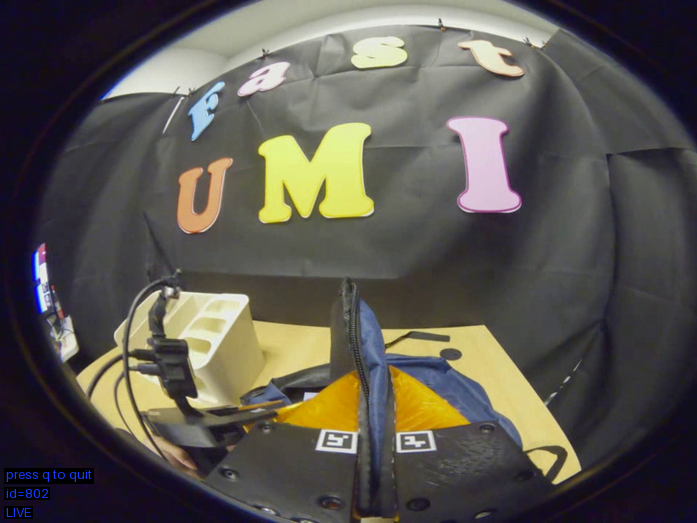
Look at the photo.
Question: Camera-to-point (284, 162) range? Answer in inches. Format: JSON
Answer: {"result_in": 25.1}

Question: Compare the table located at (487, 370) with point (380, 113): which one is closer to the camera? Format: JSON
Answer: {"result": "table located at (487, 370)"}

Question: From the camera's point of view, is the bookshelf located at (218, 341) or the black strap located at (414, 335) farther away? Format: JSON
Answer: {"result": "black strap"}

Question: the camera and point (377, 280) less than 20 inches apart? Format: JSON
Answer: {"result": false}

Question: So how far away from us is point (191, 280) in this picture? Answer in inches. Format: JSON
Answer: {"result_in": 31.6}

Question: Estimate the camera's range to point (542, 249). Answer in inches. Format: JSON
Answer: {"result_in": 18.4}

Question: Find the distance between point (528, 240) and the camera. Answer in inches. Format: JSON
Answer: {"result_in": 18.8}

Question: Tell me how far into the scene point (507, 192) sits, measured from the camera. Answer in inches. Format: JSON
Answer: {"result_in": 17.6}

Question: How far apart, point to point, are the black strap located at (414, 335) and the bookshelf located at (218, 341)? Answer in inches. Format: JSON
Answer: {"result_in": 19.3}

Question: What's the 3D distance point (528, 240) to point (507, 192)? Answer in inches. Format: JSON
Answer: {"result_in": 6.0}

